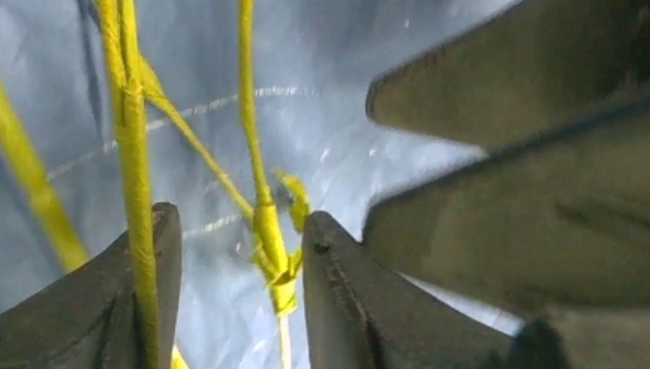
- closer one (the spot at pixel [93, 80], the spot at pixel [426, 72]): The spot at pixel [93, 80].
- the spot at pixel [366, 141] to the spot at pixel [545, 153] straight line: 0.113 m.
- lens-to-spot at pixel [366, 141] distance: 0.221 m.
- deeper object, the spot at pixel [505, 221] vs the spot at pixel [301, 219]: The spot at pixel [301, 219].
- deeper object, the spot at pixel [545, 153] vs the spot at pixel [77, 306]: The spot at pixel [545, 153].
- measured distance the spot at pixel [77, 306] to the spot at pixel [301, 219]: 0.119 m.
